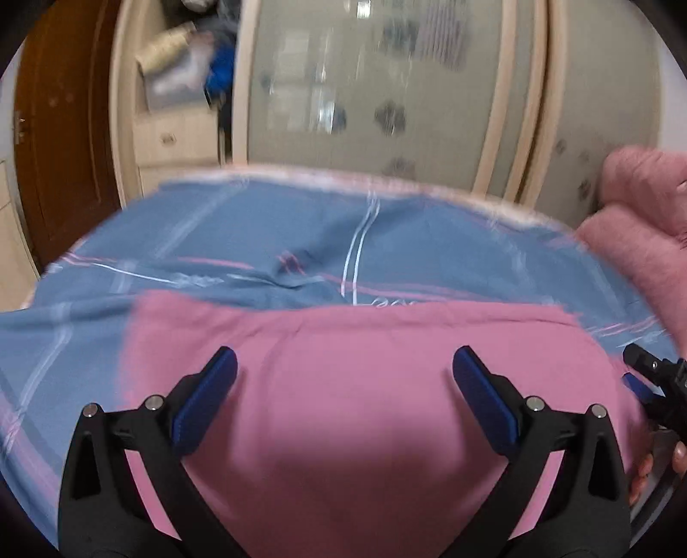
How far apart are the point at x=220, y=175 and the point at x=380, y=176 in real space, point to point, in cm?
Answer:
48.5
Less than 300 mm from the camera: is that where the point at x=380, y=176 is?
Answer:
No
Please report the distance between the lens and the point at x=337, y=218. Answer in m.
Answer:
0.437
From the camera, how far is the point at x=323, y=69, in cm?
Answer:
59.4
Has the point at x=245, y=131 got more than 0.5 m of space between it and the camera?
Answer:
Yes
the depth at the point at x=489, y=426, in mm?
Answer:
73
